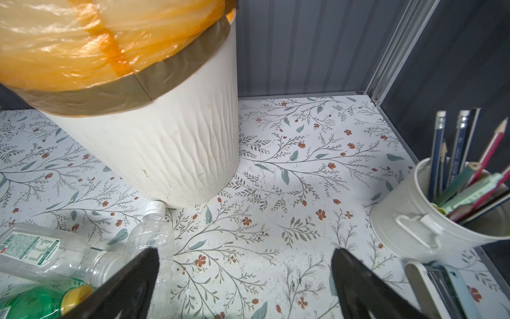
> Suppose the picture is drawn on a screen starting at its bottom row. Which shows up first, the green bottle at <46, 302> or the pencil cup at <413, 229>?
Options: the pencil cup | the green bottle
the green bottle
> If the photo were a map with north at the top, would the white-capped bottle at <153, 233> be south of the green bottle at <46, 302>?
Options: no | yes
no
> Loading items starting from the right side of the image, is the green bottle at <46, 302> loaded before or after the white-capped bottle at <153, 233>?
Options: after | before
after
> If the image gets a direction arrow showing which way the white-capped bottle at <153, 233> must move to reach the gripper, does it point left or right?
Options: right | left
right
> Which side of the pencil cup at <413, 229>, left or right from the camera's view, is farther from the green bottle at <46, 302> for a hand to reach in?
Options: right | left
right
> A crop window starts centred on the image; to bring it closer to the pencil cup at <413, 229>, should it slide left or right?
Options: right | left
right
